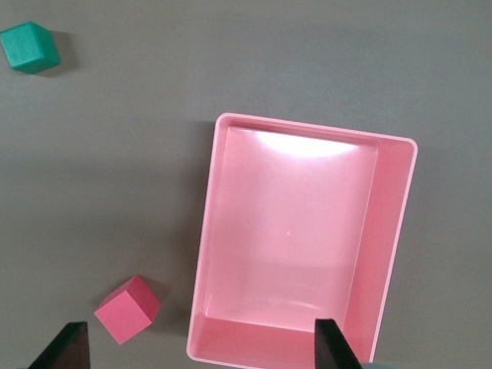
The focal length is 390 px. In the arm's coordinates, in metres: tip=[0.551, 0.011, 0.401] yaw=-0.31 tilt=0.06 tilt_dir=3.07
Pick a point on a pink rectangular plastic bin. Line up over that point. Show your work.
Pink rectangular plastic bin: at (306, 204)
Going straight down, the gripper lands at: (233, 192)
Offset right in the image ≈ 0.106 m
Offset up in the image ≈ -0.019 m
Image right, in the arm's axes = (cos(yaw), sin(yaw)) = (cos(-0.31), sin(-0.31)) = (0.952, -0.305)
Image up, in the arm's axes = (-sin(yaw), cos(yaw)) = (0.305, 0.952)
Move = offset right × image right + offset up × image up = 0.106 × (0.952, -0.305) + (-0.019) × (0.305, 0.952) = (0.095, -0.050) m
Target = tip + move = (0.551, 0.011) + (0.095, -0.050) = (0.646, -0.039) m
Length of the move = √(0.095² + (-0.050)²) = 0.107 m
Lined up already (within 0.02 m)? 0.107 ≥ 0.02, so no
